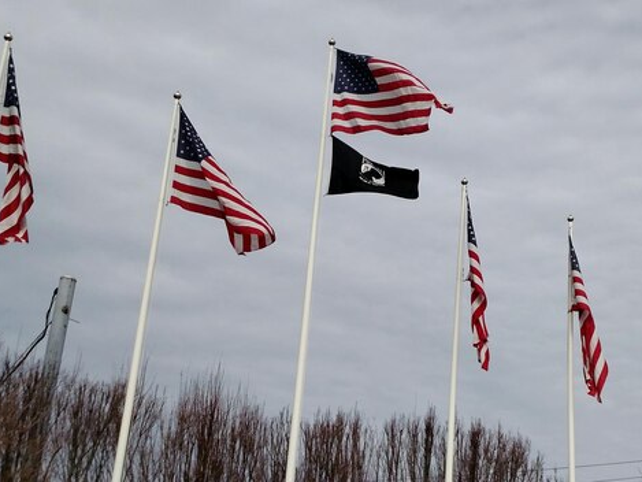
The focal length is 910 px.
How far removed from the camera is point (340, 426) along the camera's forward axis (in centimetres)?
3365

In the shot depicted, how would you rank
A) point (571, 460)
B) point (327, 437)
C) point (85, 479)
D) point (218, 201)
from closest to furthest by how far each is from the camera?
point (218, 201), point (571, 460), point (85, 479), point (327, 437)

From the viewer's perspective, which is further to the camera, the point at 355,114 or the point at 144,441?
the point at 144,441

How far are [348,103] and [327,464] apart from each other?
67.3ft

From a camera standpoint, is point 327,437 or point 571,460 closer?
point 571,460

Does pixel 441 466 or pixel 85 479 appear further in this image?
pixel 441 466

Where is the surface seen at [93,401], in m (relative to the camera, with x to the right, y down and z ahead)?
(-7.02, 4.97, 28.23)

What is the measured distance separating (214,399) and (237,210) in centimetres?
1856

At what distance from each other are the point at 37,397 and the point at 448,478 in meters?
9.36

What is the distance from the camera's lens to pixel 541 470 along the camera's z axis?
38.1 meters

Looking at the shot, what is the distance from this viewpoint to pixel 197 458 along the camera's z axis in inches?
1187

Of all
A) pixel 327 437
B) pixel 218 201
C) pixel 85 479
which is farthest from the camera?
pixel 327 437

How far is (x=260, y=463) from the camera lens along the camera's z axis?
3154 centimetres

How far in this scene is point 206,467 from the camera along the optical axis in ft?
98.5

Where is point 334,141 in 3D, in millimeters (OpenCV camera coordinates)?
(221, -1599, 14702)

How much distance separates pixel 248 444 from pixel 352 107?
1895 centimetres

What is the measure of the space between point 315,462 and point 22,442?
50.0 feet

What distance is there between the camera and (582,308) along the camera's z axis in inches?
665

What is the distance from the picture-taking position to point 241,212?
1369 cm

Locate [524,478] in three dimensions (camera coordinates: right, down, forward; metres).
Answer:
(8.28, 9.64, 37.03)

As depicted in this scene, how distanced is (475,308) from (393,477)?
66.4 feet

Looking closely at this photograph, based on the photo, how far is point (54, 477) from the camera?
81.8ft

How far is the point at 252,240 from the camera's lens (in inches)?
548
